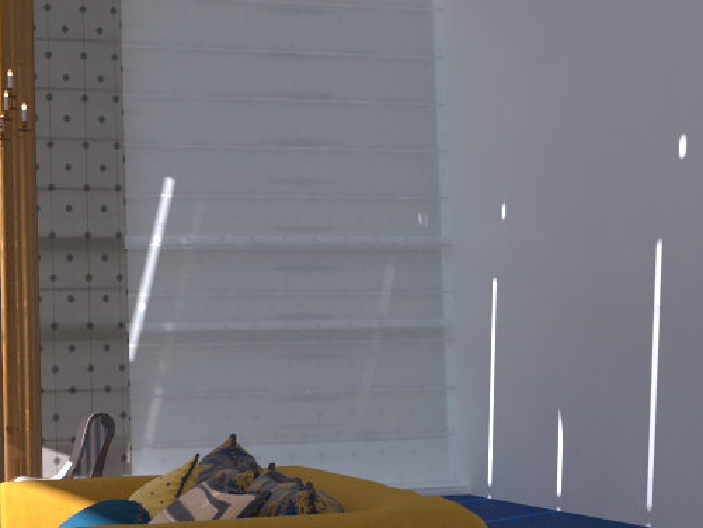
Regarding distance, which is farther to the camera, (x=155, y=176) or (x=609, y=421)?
(x=155, y=176)

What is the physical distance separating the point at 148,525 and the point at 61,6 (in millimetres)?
10894

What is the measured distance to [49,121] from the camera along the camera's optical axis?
12350 mm

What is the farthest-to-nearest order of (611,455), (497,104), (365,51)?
(365,51) > (497,104) > (611,455)

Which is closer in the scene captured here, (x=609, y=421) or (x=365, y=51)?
(x=609, y=421)

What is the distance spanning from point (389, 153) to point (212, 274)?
7.54 feet

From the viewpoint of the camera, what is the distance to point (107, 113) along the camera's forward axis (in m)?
12.5

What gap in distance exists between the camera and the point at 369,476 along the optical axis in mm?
12765

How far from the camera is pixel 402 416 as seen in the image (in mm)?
12939

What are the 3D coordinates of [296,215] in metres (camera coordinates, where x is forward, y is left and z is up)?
(12.84, 0.57, 0.49)

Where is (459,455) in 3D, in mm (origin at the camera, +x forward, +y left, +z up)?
(13063, -1134, -2014)

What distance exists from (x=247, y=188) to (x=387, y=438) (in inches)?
116

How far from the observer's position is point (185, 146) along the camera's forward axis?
1257cm

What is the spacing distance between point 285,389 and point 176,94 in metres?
3.18

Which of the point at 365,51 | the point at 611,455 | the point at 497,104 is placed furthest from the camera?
the point at 365,51

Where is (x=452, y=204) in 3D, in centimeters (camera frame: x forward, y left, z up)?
(1329, -106, 62)

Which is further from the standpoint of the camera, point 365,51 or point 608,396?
point 365,51

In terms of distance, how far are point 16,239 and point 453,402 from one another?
5.06 meters

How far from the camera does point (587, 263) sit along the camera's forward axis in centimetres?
1045

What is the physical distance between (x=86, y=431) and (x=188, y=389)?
144 inches

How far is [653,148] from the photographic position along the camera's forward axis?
9491 mm

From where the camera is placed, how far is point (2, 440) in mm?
5997

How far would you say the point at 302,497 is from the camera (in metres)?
2.67
